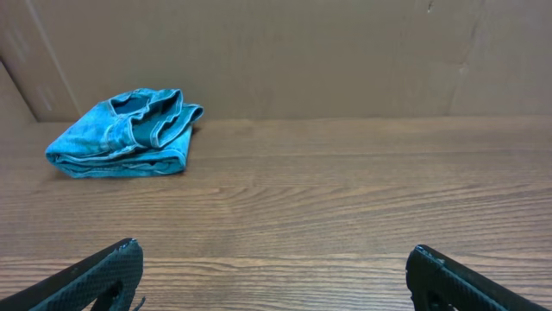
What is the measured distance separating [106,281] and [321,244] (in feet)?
0.87

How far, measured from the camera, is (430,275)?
8.2 cm

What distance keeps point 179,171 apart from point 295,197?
18.8cm

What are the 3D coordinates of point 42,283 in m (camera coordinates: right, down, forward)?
(-0.053, 0.029, 0.063)

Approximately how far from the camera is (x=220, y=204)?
14.81 inches

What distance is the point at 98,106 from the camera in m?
0.50

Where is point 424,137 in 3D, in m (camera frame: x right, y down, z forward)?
(0.278, -0.035, 0.526)

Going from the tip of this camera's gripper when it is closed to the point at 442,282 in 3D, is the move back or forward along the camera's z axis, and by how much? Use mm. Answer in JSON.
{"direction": "back", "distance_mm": 19}

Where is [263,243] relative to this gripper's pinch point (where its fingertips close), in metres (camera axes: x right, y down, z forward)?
(-0.015, 0.064, 0.222)

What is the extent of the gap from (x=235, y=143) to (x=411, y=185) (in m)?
0.30

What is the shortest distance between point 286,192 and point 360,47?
32.8cm

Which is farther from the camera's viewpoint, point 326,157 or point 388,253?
point 326,157

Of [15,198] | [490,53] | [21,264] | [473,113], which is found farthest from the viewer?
[473,113]

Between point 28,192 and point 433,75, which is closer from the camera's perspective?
point 28,192

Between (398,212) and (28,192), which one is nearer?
(398,212)

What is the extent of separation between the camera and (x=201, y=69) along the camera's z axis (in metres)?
0.55

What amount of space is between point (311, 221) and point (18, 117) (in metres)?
0.65

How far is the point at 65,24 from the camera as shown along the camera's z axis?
499 mm

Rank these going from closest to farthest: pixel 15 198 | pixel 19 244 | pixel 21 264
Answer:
pixel 21 264 < pixel 19 244 < pixel 15 198

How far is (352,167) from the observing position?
1.467 ft

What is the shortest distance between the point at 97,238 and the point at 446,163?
19.96 inches

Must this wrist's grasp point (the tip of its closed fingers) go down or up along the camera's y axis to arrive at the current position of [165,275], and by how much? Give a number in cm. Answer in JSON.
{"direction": "down", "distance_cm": 8.6}

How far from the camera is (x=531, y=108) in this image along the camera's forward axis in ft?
2.01

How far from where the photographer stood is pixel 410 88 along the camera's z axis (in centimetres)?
58.1

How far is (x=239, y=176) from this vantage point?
0.43 metres

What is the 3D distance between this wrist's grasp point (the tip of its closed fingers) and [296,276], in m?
0.20

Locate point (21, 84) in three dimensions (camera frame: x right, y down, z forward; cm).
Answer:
(-51.8, -14.6, 56.2)
